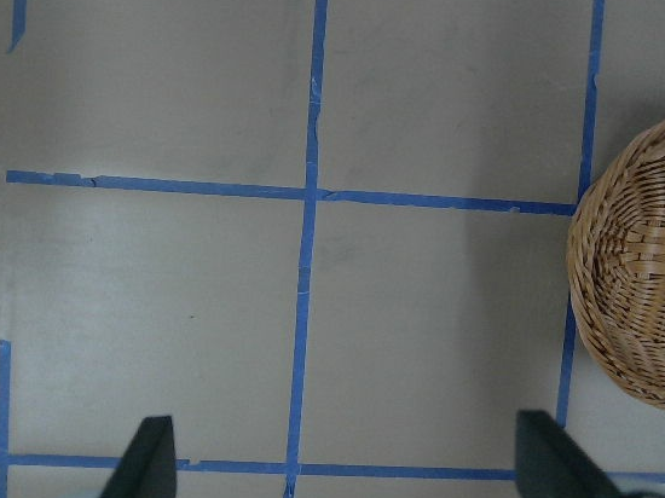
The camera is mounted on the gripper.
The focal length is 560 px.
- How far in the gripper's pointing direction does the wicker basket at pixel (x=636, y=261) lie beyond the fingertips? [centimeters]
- roughly 32.1cm
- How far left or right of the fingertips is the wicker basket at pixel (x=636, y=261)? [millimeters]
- 274mm to the right
